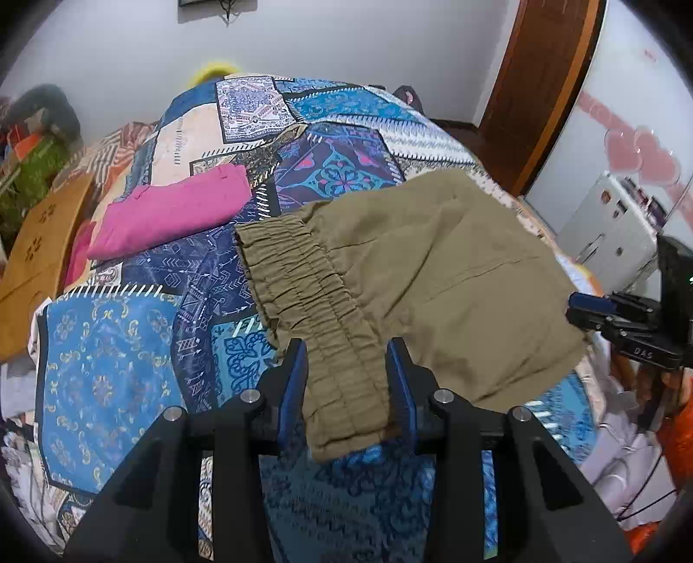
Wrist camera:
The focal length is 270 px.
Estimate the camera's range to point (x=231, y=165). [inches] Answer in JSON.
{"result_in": 15}
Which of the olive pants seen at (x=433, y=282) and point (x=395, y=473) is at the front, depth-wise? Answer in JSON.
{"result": "point (x=395, y=473)"}
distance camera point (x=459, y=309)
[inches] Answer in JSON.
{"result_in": 7}
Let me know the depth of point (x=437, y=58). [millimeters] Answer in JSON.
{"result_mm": 1354}
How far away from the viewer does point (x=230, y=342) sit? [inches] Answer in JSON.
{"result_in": 7}
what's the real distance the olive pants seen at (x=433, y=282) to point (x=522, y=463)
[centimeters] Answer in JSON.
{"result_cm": 17}
